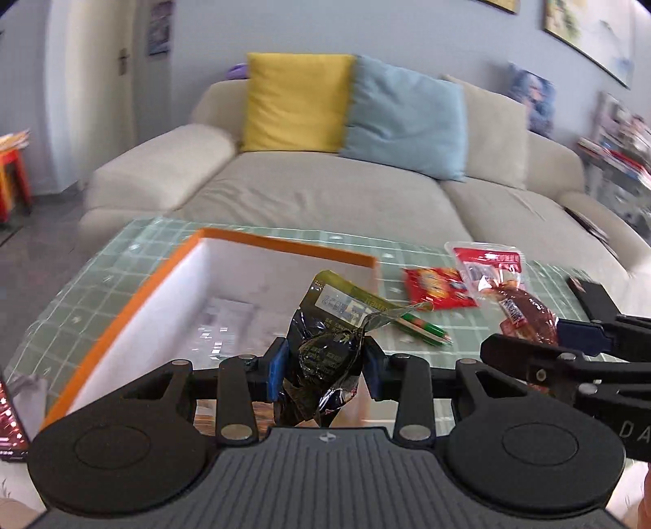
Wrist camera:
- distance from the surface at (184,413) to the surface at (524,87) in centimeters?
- I'd say 164.1 centimetres.
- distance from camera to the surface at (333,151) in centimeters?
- Maybe 103.0 centimetres.
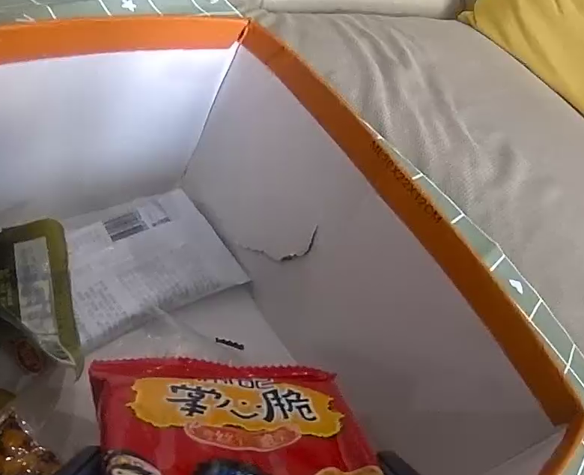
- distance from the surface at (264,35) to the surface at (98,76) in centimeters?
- I'd say 7.3 centimetres.
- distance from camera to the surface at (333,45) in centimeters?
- Maybe 56.2 centimetres.
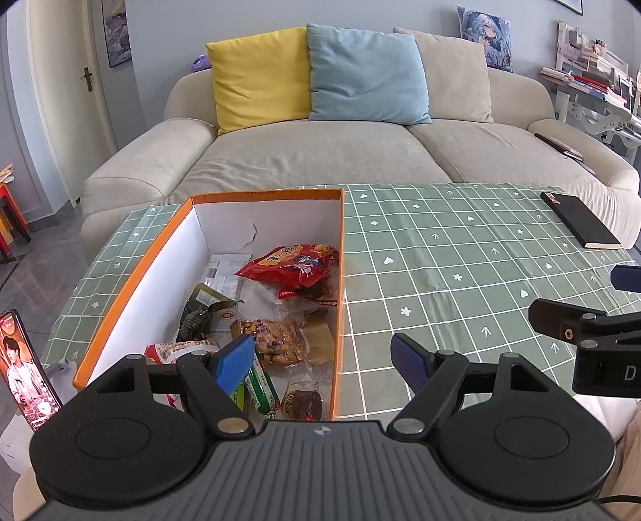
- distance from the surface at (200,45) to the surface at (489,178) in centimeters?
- I'd say 136.7 centimetres.
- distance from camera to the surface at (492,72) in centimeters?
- Maybe 104.8 centimetres.
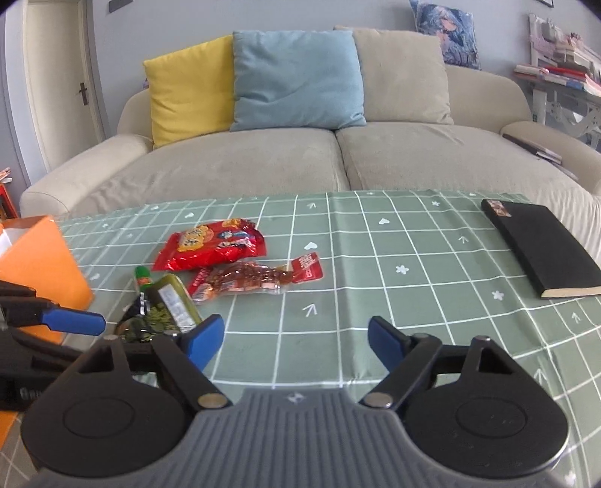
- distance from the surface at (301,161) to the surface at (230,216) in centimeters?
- I'd say 24.2 centimetres.
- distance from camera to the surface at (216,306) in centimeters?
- Maybe 25.3 centimetres.
